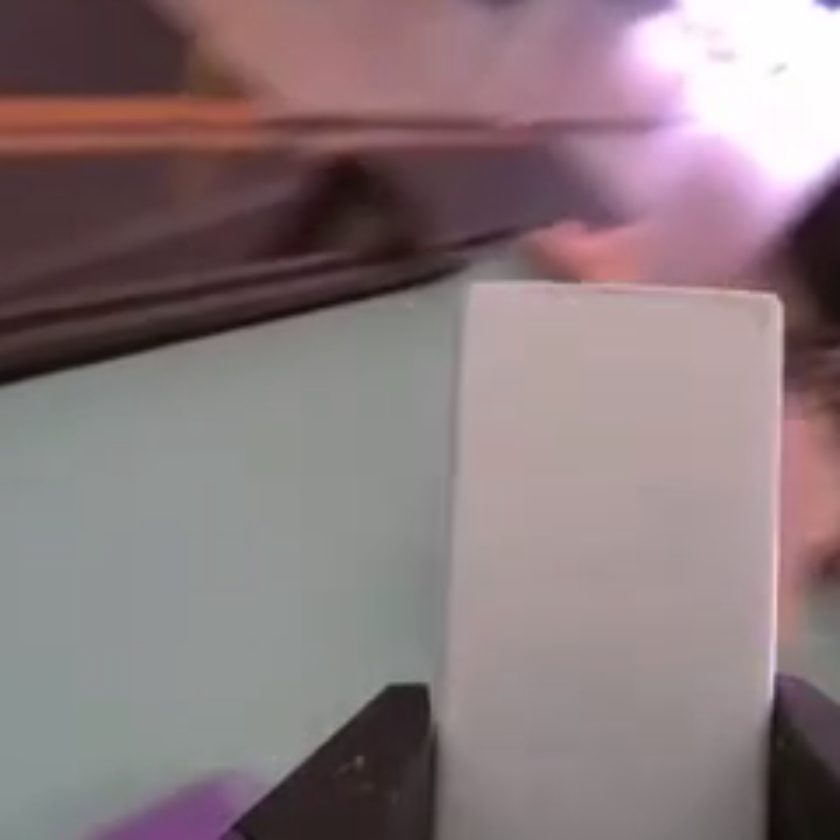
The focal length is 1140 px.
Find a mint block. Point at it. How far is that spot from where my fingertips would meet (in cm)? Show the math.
Where the fingertips would meet: pixel (583, 754), depth ≈ 11.0 cm
Mint block: pixel (614, 631), depth ≈ 10.0 cm
Ahead = object depth − fingertip depth = 10.0 − 11.0 = -1.0 cm
Right of the fingertips ≈ 0.2 cm
Down from the fingertips ≈ -1.2 cm
Distance = √(ahead² + right² + down²) = √((-1.0)² + 0.2² + (-1.2)²) = 1.6 cm
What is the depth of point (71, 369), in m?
0.404
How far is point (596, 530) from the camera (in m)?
0.102
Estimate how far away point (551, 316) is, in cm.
10.6
